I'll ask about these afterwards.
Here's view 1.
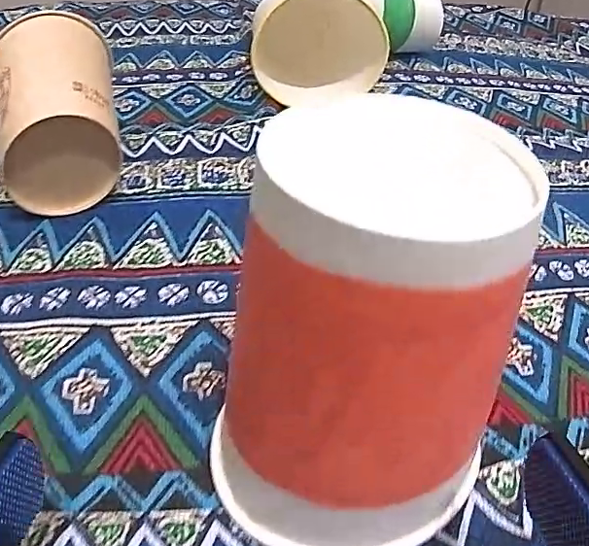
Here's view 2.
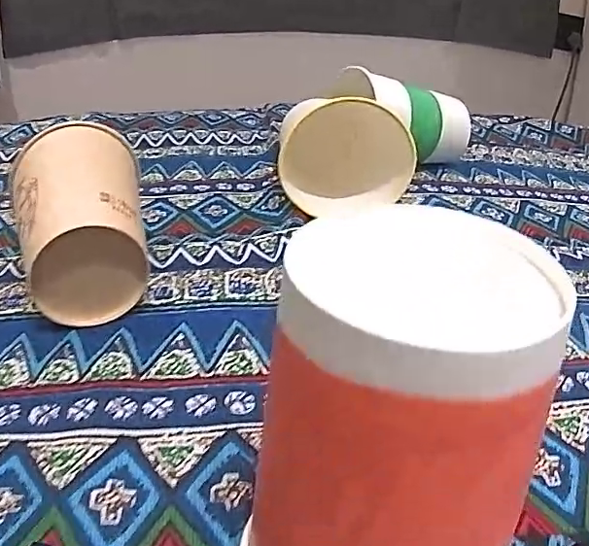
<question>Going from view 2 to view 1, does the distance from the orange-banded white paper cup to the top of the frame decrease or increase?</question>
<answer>Decrease</answer>
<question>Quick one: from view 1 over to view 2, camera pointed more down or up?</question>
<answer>Up</answer>
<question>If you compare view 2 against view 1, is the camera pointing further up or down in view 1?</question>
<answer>Down</answer>
